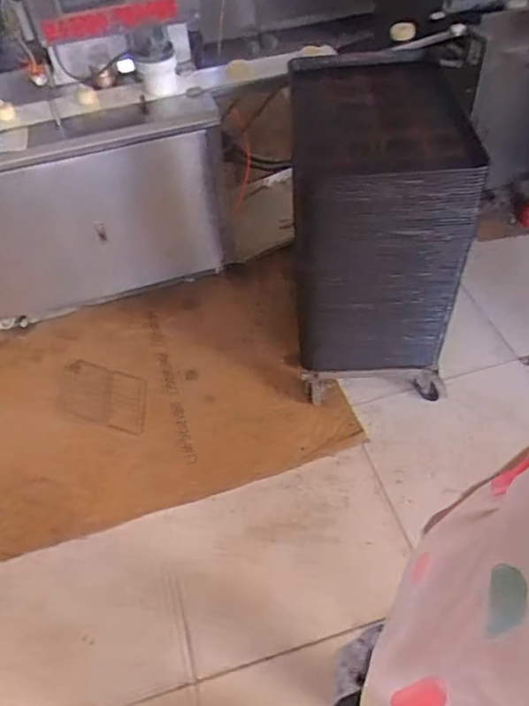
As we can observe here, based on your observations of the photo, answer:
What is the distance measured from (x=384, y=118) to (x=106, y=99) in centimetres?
91.8

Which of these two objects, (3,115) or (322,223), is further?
(3,115)

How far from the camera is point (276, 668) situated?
132.9 centimetres

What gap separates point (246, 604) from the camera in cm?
143.2

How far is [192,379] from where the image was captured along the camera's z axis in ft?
6.26

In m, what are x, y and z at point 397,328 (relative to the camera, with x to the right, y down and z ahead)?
(0.369, -0.067, 1.573)

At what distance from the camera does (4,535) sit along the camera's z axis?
1564 millimetres

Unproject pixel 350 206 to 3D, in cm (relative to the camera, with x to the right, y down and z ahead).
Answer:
(19.0, -32.2, 124.9)

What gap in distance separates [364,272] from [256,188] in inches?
58.18

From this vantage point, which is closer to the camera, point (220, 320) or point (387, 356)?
point (387, 356)

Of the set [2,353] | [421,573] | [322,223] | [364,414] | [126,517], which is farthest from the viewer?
[2,353]

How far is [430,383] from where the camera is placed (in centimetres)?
177.4

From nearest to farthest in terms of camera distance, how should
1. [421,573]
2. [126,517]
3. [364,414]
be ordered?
1. [421,573]
2. [126,517]
3. [364,414]

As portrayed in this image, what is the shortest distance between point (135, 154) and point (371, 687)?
1728 mm

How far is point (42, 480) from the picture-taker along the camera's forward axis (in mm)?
1695

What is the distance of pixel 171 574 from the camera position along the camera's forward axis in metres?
1.49

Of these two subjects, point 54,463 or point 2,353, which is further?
point 2,353

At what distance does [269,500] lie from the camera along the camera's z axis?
162.2 cm

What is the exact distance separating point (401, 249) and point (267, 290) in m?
0.89

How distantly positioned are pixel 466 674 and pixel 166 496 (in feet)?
4.69

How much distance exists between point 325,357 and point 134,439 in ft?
2.12

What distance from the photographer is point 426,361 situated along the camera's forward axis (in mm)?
1677

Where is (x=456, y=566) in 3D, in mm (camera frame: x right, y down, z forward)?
(116, 128, 341)
